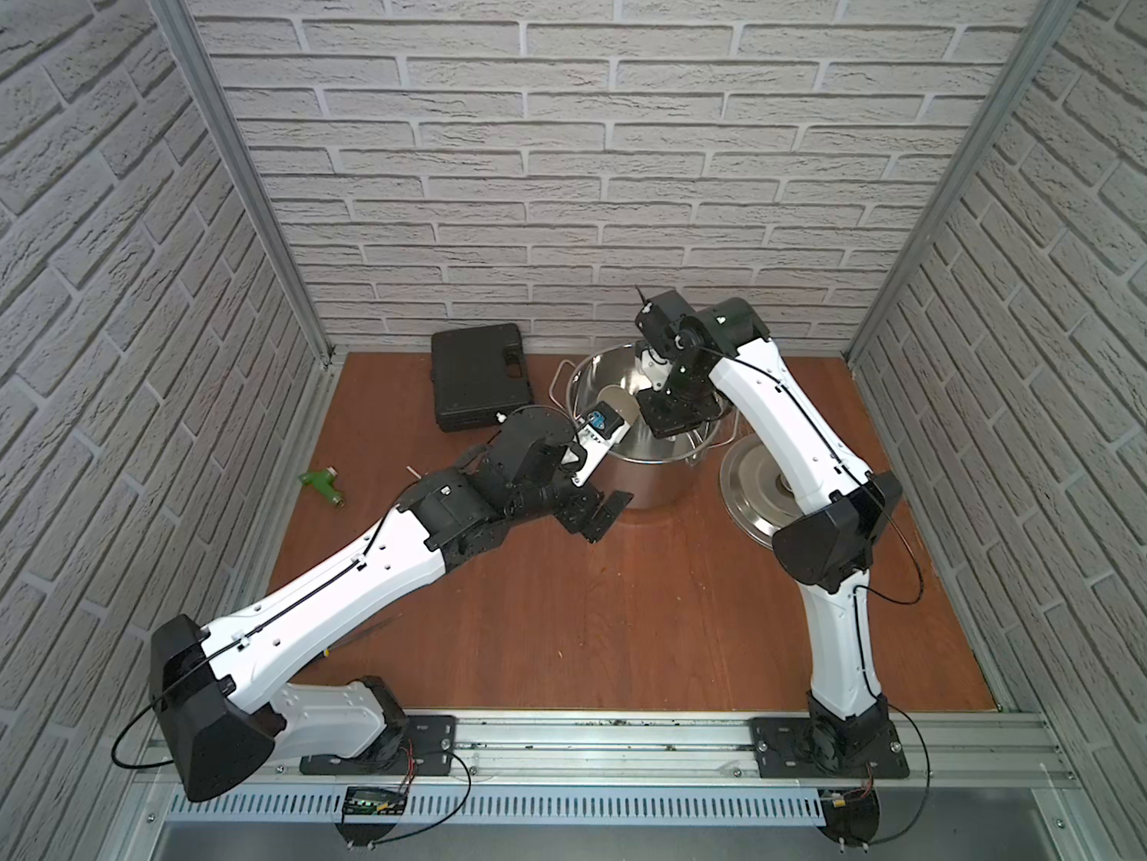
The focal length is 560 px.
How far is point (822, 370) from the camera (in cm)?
122.3
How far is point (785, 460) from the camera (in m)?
0.567
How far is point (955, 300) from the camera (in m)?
0.962
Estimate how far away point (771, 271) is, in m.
1.116
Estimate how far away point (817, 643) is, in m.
0.637
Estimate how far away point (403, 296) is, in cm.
116.0
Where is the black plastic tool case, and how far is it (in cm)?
(468, 364), 114.9 cm
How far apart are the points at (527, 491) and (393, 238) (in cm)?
69.5
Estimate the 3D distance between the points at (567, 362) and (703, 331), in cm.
42.1
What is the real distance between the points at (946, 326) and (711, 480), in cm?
49.0
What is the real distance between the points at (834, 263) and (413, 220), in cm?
81.5
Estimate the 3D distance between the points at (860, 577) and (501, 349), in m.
0.779
